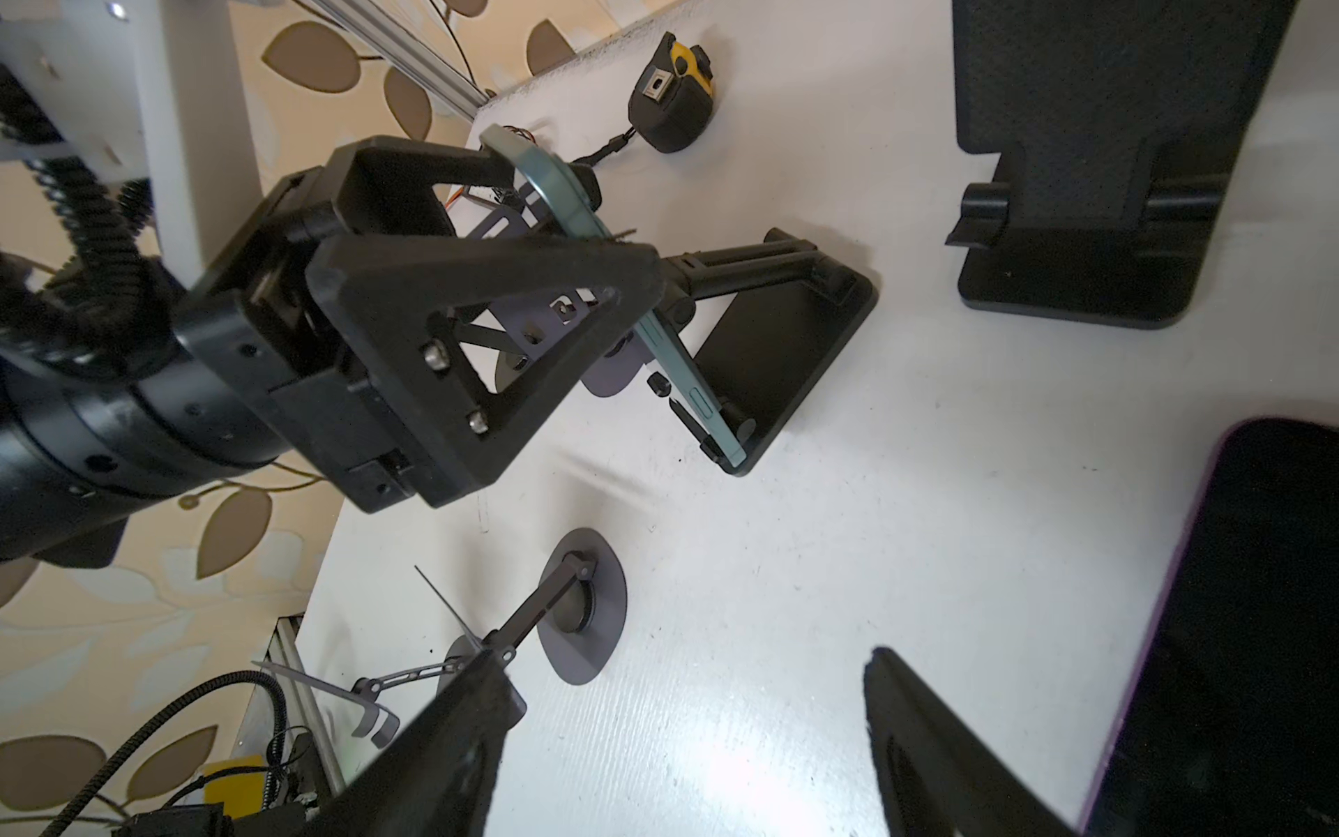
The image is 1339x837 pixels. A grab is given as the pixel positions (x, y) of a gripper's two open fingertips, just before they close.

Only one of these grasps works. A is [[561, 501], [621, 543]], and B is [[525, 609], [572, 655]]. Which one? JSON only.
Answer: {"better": "B", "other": "misses"}

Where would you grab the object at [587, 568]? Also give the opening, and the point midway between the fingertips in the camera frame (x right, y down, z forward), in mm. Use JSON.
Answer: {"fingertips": [[545, 555], [608, 594]], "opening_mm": 67, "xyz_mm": [-71, 100, 297]}

